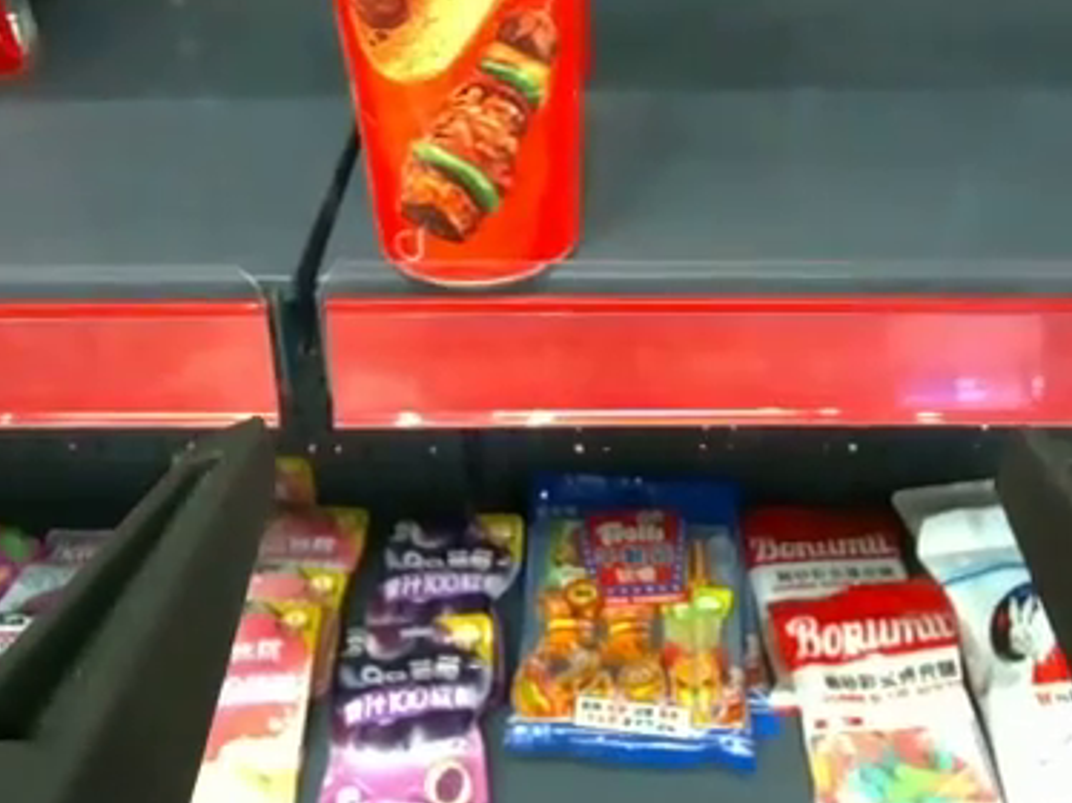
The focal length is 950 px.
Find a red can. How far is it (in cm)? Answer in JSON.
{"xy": [460, 110], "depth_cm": 24.8}
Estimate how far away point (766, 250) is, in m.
0.296
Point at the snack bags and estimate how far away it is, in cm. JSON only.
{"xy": [632, 626], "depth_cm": 65.3}
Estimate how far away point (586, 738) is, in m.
0.606
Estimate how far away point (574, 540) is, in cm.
69.8
